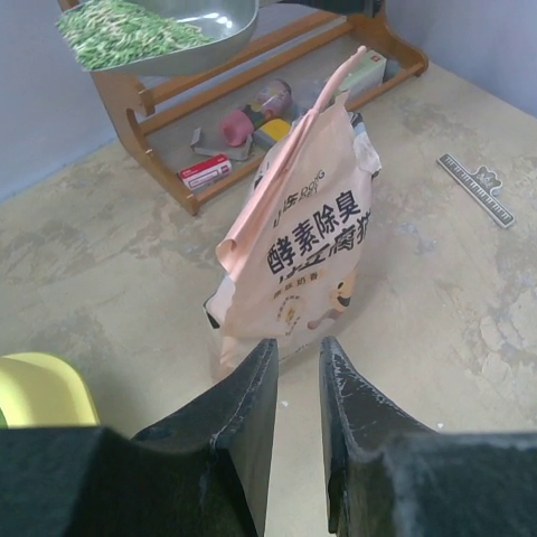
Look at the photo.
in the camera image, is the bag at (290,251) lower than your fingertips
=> No.
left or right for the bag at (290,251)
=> Left.
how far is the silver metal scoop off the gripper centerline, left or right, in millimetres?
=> 62 millimeters to the left.
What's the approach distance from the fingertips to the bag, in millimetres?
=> About 151 millimeters.
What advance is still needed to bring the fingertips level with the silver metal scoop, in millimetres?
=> About 286 millimeters.
